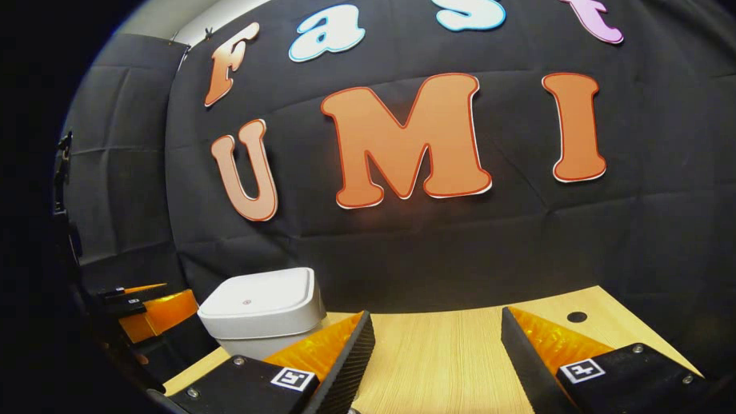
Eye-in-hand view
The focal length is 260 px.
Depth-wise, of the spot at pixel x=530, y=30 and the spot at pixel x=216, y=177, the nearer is the spot at pixel x=530, y=30.
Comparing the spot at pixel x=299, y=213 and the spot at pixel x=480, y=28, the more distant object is the spot at pixel x=299, y=213.
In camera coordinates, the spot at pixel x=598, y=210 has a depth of 503 mm.
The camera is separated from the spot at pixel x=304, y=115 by 675 mm.
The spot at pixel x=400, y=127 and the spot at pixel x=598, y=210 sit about 608 mm from each other.
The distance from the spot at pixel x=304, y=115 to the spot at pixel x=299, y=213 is 319 mm.
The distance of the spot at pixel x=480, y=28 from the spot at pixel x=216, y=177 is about 979 mm.
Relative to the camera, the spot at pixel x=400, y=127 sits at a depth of 612 mm.
